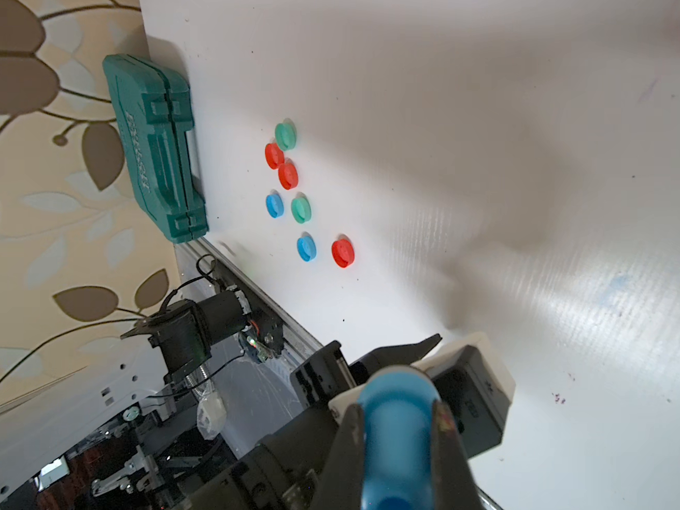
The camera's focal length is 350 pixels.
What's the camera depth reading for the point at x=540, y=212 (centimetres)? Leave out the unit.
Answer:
18.6
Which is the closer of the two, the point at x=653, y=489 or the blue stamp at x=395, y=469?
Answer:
blue stamp at x=395, y=469
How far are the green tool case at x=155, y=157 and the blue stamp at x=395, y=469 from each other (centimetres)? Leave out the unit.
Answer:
57.5
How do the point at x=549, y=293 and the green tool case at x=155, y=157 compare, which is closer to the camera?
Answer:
point at x=549, y=293
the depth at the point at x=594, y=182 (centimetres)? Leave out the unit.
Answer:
15.9
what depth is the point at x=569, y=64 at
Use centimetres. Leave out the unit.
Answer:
15.1
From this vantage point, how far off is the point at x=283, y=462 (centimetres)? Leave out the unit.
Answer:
18.9
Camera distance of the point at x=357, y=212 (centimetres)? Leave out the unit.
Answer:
30.7
